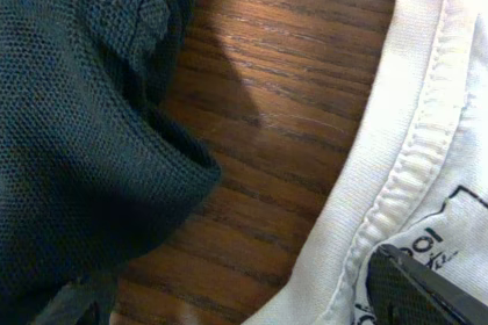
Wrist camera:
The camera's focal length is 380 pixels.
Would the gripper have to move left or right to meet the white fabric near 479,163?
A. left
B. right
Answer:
B
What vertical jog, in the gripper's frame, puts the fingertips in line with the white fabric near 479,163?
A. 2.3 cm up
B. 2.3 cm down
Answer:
A
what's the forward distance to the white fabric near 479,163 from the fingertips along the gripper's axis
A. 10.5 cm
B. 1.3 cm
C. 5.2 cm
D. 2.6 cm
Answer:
B
